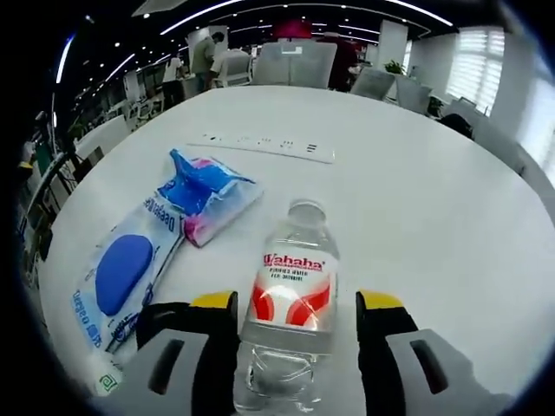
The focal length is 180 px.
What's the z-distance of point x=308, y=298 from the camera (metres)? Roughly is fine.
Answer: Estimated at 0.09 m.
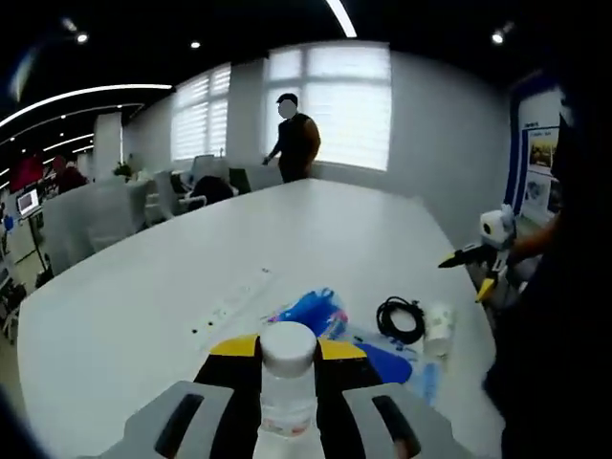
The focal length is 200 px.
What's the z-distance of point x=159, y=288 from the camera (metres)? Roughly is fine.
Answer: Estimated at 0.40 m.
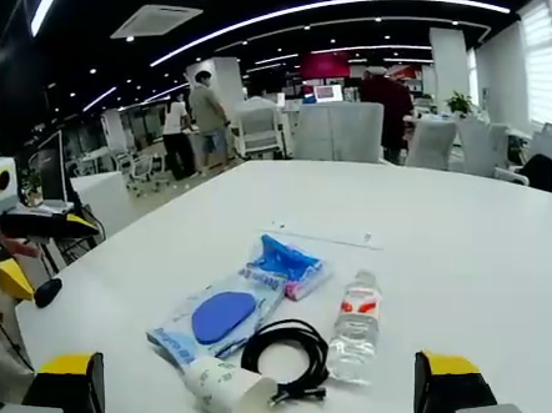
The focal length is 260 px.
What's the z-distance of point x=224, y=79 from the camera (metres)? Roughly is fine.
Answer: Estimated at 5.42 m.
